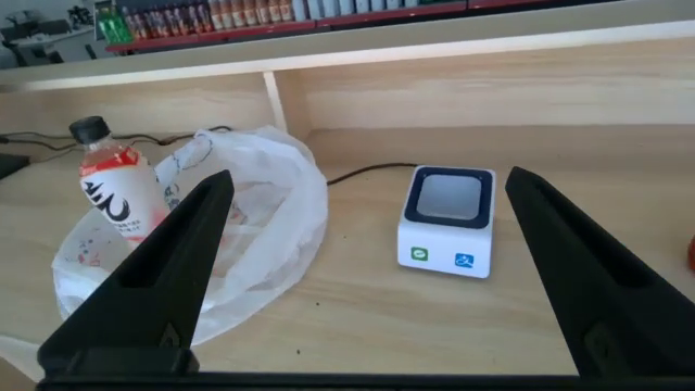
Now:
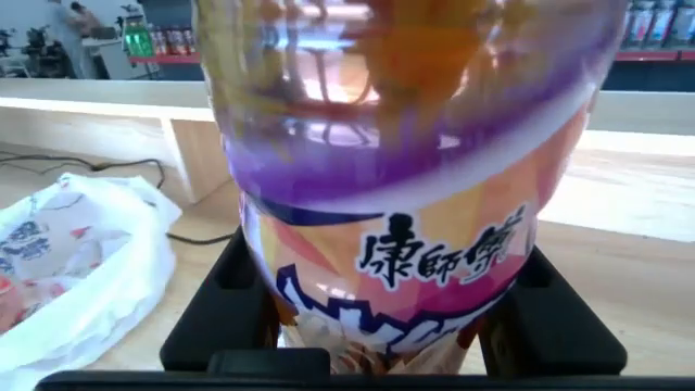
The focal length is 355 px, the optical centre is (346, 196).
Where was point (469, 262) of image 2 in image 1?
out of view
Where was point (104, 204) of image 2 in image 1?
[232, 159]
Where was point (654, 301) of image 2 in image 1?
out of view
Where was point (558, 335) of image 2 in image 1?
out of view
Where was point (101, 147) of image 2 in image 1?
[161, 122]
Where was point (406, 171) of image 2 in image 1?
out of view
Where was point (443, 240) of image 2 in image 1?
out of view
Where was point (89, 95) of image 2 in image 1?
[169, 64]
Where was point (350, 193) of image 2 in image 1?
out of view
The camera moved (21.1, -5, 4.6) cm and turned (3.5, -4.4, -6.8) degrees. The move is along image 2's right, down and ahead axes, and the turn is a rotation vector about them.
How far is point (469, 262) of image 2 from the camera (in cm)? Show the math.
In image 1: out of view, so can't triangulate
Depth ~ 6.5 cm
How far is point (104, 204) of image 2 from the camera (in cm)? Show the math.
In image 1: (232, 159)
Lens distortion: small
With the camera's turn undone = (232, 159) rotated by (-3.5, 4.4, 6.8) degrees = (266, 170)
Parallax in x = 266 - 104 = 162 px
Pixels from centre = 266 - 346 = -80 px
Depth = (focal length * move right - pixels from centre * move ahead) / parallax = (355 * 21.1 - (-80) * 4.6) / 162 = (7490.5 - (-368)) / 162 = 7858.5 / 162 = 48.5 cm
